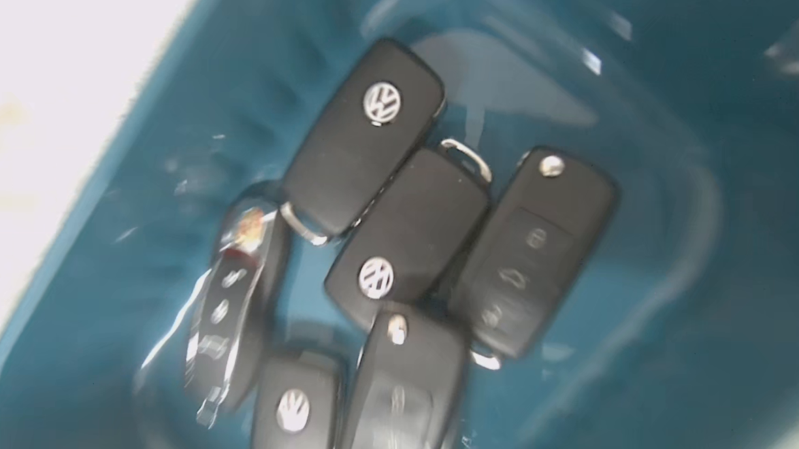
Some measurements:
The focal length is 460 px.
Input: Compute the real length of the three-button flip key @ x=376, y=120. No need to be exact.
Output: My estimate is 3 inches.
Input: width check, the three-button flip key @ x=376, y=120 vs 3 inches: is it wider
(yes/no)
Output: No
